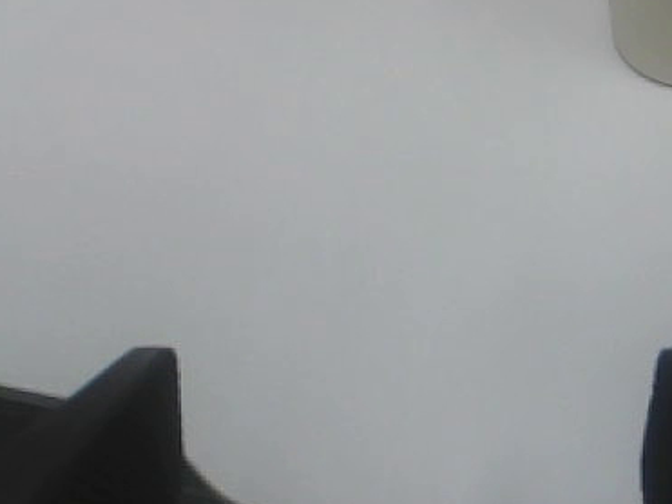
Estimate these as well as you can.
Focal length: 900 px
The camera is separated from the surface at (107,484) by 9.9 centimeters.
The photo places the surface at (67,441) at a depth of 9.5 centimeters.
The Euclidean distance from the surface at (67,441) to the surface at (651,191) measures 28.1 centimeters.
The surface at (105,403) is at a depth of 10.2 centimeters.
